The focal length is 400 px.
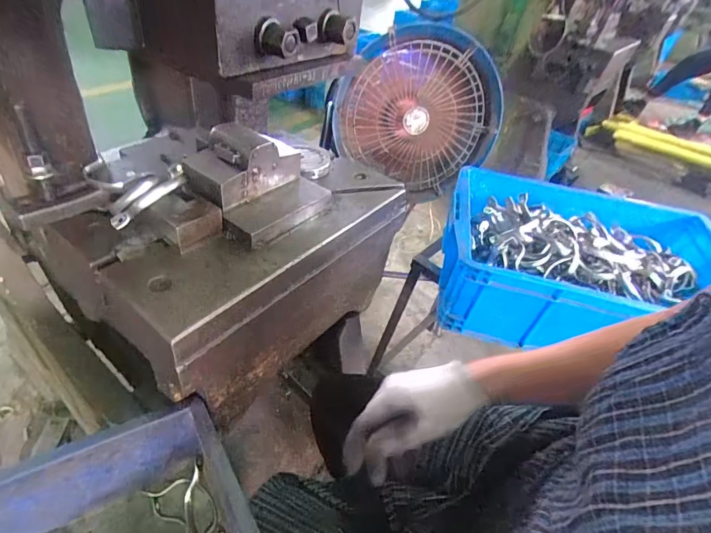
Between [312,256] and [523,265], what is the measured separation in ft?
1.368

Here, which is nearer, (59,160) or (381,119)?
(59,160)

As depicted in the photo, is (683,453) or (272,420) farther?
(272,420)

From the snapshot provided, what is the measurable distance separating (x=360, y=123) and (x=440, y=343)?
77.6 cm

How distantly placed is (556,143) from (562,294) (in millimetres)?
1548

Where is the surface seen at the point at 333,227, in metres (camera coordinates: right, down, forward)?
(-0.032, -0.053, 0.539)

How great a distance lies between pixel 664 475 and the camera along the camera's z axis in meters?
0.198

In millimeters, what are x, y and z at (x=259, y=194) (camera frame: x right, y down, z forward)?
(-129, -96, 516)

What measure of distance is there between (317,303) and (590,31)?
1648 millimetres

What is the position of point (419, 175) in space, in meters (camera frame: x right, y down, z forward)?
(0.176, -0.260, 1.158)

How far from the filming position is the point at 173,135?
626mm

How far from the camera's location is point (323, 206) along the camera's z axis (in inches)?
21.97

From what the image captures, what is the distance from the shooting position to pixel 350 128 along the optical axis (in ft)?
3.559

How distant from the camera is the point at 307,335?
59.5 centimetres

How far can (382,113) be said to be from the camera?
109.7 centimetres

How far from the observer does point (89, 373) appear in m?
0.586

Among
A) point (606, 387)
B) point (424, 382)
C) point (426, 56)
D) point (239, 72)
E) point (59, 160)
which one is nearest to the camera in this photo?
point (606, 387)

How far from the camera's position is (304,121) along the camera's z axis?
2.473 meters

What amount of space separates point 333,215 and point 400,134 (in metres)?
0.716

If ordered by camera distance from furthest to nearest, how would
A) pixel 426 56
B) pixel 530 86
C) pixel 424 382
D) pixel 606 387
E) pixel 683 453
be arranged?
pixel 530 86 → pixel 426 56 → pixel 424 382 → pixel 606 387 → pixel 683 453

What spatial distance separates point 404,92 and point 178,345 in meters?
0.956

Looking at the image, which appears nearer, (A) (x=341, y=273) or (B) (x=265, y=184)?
(B) (x=265, y=184)

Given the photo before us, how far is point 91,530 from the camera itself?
462 millimetres
